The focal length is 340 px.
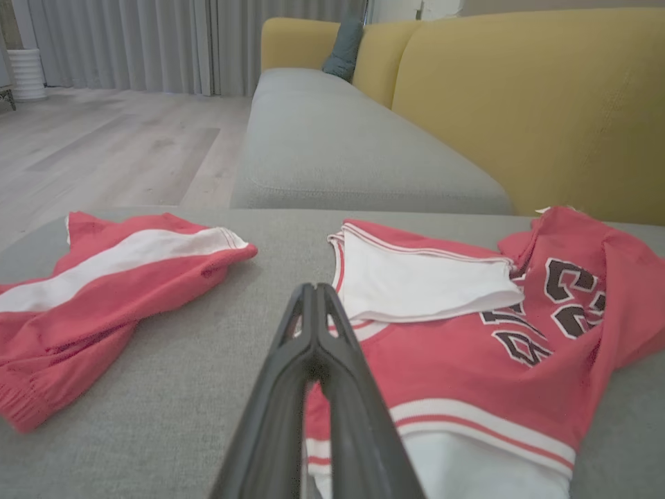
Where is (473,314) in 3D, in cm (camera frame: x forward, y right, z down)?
(24.5, 10.1, 4.7)

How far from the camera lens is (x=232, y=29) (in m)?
3.137

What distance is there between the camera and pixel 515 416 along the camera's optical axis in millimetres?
175

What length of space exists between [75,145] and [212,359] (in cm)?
204.3

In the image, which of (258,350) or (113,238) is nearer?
(258,350)

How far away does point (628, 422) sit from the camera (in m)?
0.208

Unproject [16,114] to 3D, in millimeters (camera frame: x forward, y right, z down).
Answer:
(2096, -2102, -907)

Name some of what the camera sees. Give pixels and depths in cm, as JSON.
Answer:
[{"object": "jersey", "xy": [458, 360], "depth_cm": 20.2}, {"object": "yellow backrest", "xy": [562, 104], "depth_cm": 64.1}]

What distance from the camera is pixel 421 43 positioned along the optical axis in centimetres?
128.3

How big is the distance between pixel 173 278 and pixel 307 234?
164 mm

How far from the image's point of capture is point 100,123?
208.9cm

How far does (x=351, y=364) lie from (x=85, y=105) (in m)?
3.274

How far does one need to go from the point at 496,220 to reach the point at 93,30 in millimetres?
3957

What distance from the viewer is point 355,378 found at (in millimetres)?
70

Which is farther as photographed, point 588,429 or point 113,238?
point 113,238

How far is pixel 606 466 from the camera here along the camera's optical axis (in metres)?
0.185

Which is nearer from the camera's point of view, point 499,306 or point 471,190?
point 499,306

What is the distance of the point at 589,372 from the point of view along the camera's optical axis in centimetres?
20.8
